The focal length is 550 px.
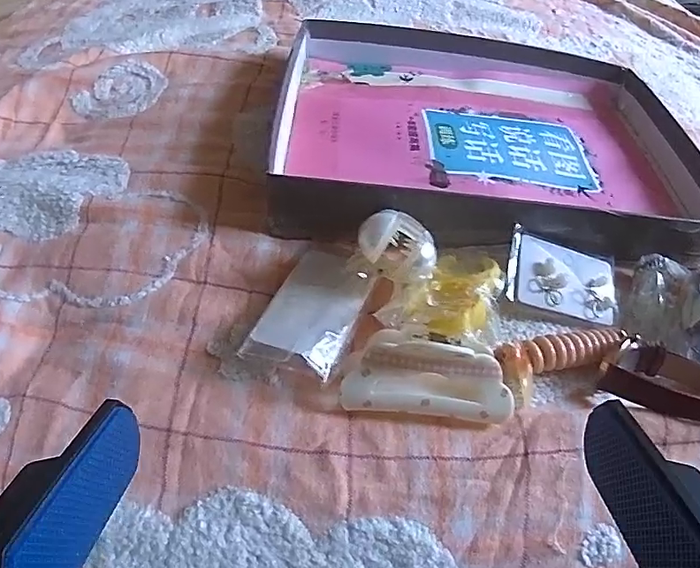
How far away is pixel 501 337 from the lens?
0.867 feet

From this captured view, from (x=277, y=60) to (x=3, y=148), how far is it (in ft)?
0.765

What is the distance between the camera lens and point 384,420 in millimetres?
230

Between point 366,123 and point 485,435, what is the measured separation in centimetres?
23.2

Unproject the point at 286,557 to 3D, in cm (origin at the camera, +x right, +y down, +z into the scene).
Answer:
(-2.5, 10.8, 19.5)

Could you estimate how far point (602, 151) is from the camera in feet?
1.257

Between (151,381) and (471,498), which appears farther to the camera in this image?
(151,381)

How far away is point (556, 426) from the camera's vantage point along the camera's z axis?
0.226m

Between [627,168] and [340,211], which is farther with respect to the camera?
[627,168]

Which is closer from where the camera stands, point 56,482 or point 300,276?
point 56,482

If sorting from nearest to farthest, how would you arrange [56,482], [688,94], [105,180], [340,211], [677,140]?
[56,482], [340,211], [105,180], [677,140], [688,94]

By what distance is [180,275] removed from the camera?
0.876 feet

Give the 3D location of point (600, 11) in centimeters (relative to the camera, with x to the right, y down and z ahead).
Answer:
(37.5, -40.3, 67.9)

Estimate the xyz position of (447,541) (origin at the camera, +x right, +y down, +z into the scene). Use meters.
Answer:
(0.039, 0.105, 0.202)

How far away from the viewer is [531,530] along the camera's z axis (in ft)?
0.675

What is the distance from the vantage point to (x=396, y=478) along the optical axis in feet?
0.702

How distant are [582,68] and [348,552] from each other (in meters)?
0.435

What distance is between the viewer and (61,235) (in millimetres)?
275

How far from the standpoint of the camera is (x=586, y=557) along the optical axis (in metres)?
0.200

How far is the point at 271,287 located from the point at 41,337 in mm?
121

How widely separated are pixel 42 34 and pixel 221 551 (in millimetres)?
532

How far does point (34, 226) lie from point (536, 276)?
282 millimetres

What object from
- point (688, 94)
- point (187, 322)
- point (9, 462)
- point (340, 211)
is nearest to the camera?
point (9, 462)
